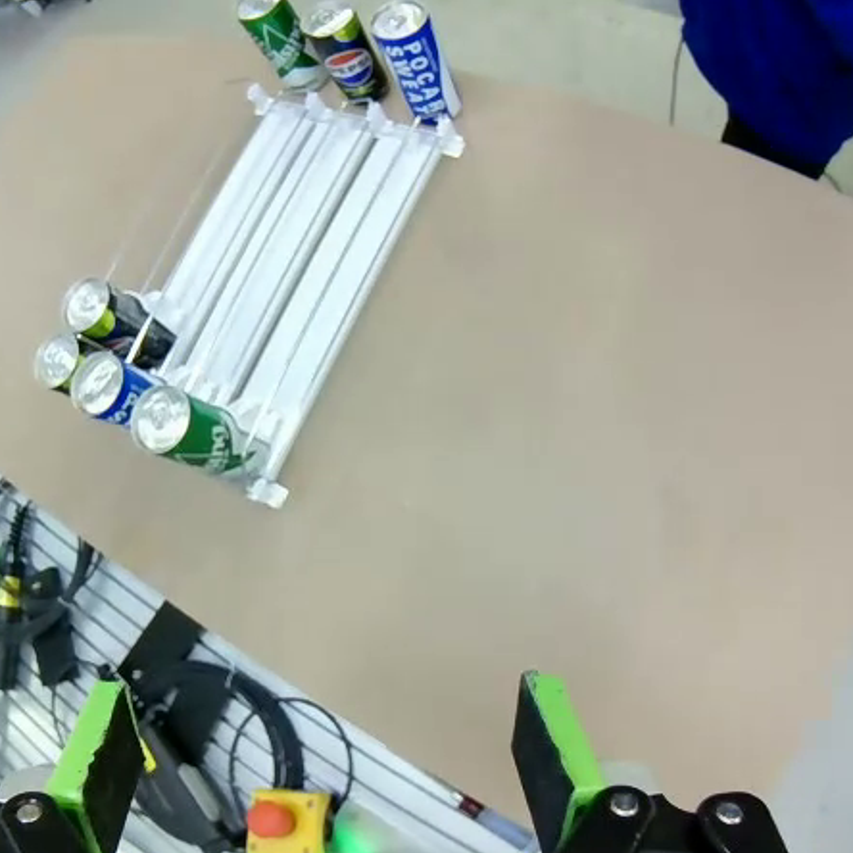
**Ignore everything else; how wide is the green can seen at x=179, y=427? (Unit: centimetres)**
roughly 4.7 cm

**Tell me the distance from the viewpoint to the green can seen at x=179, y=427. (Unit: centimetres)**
roughly 48.0 cm

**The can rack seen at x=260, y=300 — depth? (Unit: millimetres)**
roughly 637 mm

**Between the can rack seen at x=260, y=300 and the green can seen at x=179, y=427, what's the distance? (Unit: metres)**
roughly 0.207 m

